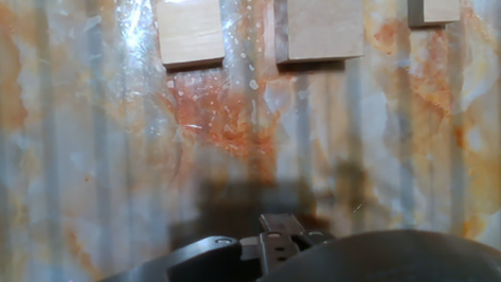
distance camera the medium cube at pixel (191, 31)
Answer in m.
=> 0.374
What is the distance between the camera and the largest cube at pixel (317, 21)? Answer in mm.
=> 362
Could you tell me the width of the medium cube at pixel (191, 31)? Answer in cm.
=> 4.9
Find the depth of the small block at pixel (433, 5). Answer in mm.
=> 393
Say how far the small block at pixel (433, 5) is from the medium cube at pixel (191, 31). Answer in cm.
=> 20.0
